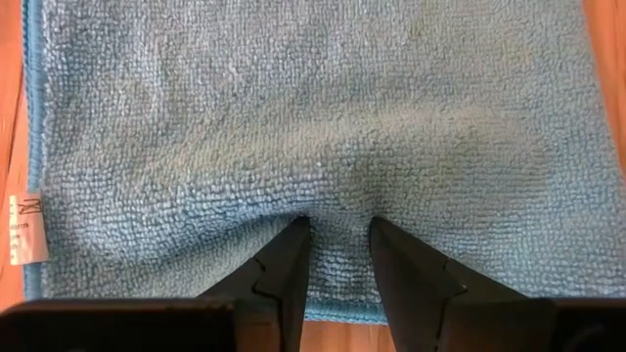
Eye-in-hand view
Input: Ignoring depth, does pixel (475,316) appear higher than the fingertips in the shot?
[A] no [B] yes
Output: A
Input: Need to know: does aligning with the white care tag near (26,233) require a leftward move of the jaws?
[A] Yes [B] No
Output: A
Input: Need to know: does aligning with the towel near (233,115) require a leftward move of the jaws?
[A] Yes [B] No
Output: A
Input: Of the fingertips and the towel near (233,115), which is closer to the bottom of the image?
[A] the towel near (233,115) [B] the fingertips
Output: B
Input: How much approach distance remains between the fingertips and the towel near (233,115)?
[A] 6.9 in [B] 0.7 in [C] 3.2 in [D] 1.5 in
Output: B
